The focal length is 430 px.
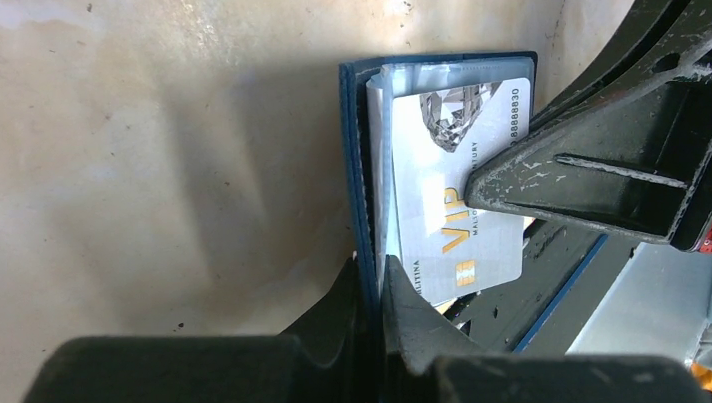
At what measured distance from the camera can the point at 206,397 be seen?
0.03 metres

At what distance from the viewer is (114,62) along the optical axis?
0.10 metres

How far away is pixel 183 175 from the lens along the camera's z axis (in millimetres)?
109

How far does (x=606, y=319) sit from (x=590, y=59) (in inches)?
8.67

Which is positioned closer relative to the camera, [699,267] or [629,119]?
[629,119]

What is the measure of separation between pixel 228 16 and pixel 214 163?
0.120 ft

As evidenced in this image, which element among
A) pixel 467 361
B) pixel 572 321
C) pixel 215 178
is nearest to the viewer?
pixel 467 361

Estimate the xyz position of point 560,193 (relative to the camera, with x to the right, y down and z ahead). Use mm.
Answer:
(79, -3, 164)

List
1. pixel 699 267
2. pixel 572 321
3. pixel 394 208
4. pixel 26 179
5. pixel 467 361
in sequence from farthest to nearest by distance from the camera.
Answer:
pixel 699 267 → pixel 572 321 → pixel 394 208 → pixel 26 179 → pixel 467 361

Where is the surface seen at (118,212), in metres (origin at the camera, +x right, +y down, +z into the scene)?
(-0.055, 0.003, 0.102)

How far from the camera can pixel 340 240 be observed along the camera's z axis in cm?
14.8

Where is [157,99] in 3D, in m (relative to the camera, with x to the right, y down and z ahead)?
(-0.046, -0.024, 0.102)

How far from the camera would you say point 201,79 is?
0.11 metres

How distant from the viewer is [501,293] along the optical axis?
0.23 metres

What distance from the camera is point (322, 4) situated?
0.12 meters

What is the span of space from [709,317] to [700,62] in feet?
2.56

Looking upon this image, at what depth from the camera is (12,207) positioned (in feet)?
0.29

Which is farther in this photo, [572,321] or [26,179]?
[572,321]

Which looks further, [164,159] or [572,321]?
[572,321]

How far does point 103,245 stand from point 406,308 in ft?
0.23

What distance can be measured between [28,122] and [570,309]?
1.001ft

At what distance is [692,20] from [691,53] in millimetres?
15

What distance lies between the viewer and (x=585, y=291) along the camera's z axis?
29.9cm
